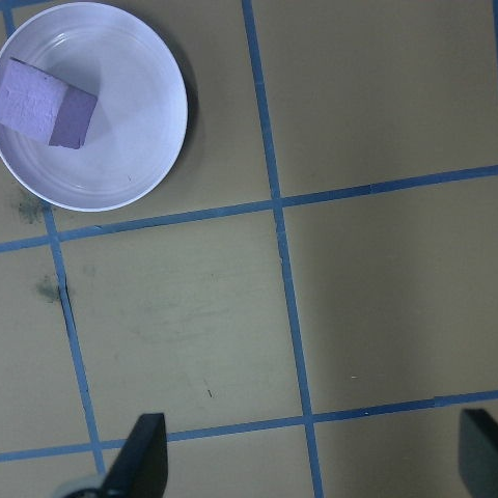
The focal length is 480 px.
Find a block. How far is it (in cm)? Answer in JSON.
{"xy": [36, 104], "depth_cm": 42.9}
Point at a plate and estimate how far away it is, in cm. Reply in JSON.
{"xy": [94, 46], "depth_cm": 48.0}
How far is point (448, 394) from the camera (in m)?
0.519
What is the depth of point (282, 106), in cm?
48.6
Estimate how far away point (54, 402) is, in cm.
53.4
